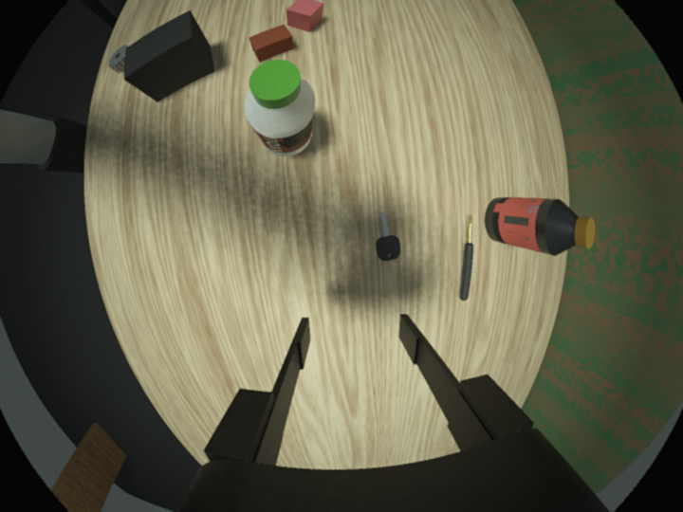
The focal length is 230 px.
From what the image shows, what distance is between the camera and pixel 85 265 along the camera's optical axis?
712mm

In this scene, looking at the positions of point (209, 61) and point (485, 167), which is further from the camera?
point (485, 167)

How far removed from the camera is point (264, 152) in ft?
0.667

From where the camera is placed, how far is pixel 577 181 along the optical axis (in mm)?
258

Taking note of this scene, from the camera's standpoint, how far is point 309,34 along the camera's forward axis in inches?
7.01

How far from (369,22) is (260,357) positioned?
43.5 centimetres

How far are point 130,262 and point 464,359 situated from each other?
479 mm

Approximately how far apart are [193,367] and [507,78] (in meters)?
0.621

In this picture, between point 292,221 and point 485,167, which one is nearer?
point 292,221

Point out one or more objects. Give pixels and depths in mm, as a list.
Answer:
- screwdriver [467,265]: 250 mm
- bottle [281,107]: 116 mm
- cube [304,14]: 147 mm
- box [175,64]: 128 mm
- block [271,43]: 155 mm
- key [387,243]: 237 mm

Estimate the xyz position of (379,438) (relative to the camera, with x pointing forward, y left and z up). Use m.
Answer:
(0.311, -0.066, -0.316)

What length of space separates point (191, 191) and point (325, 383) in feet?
0.903

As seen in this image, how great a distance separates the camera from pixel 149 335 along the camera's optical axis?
218 millimetres

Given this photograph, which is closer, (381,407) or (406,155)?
(406,155)

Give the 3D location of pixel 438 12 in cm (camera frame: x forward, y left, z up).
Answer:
(18.5, -14.4, 36.1)

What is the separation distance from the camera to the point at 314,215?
224mm

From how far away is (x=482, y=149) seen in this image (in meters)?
0.236

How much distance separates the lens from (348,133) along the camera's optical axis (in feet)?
0.695
